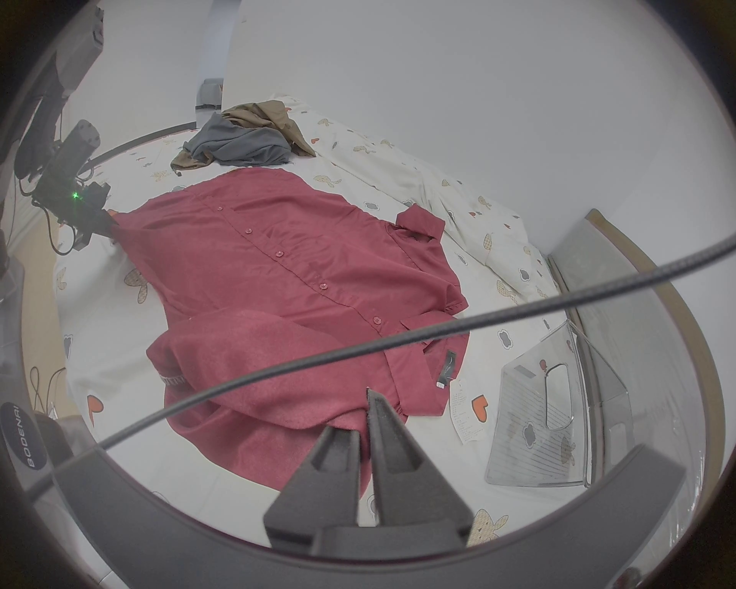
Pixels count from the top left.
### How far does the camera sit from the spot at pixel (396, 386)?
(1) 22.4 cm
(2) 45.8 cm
(1) 22.4 cm

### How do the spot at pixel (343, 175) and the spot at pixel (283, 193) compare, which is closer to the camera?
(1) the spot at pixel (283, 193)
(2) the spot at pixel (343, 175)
(1) the spot at pixel (283, 193)

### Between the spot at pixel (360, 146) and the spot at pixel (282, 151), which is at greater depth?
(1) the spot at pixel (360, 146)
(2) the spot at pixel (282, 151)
(1) the spot at pixel (360, 146)

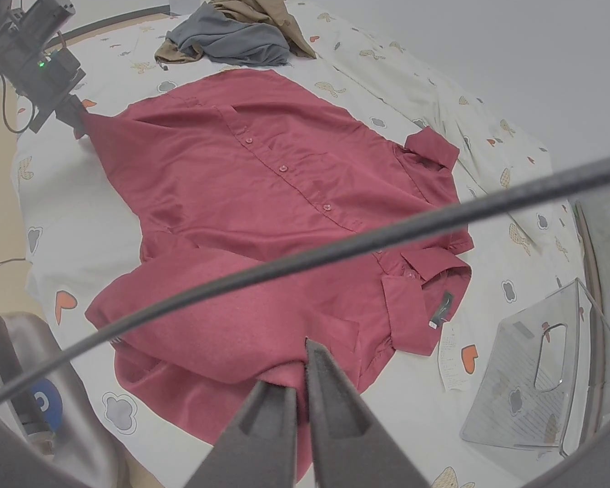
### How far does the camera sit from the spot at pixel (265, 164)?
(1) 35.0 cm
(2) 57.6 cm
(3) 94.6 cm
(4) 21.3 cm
(1) 35.0 cm

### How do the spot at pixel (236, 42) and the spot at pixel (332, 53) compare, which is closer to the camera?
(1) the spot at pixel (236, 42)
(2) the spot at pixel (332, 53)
(1) the spot at pixel (236, 42)

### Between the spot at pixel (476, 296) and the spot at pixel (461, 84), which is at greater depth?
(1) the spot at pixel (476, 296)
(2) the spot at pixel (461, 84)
(2) the spot at pixel (461, 84)

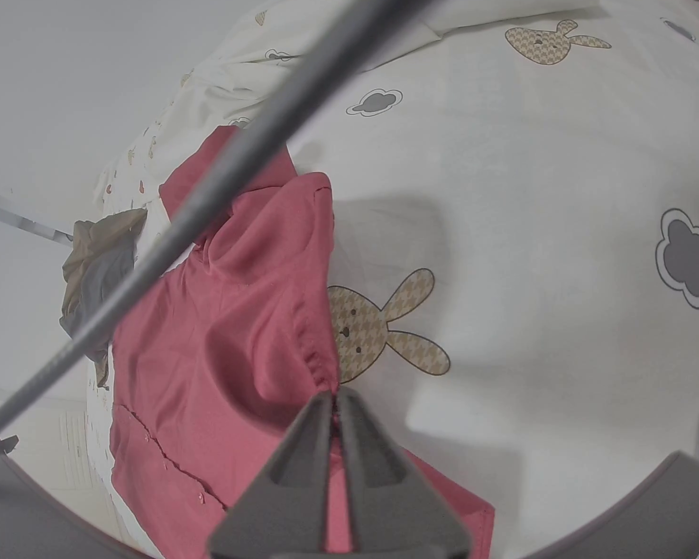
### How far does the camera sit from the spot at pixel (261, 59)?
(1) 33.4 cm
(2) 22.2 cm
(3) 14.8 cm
(2) 22.2 cm

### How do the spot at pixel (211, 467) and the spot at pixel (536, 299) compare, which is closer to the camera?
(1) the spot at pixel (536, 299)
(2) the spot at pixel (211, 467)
(1) the spot at pixel (536, 299)

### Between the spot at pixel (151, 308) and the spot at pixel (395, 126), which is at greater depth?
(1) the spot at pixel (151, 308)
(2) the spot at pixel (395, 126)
(1) the spot at pixel (151, 308)

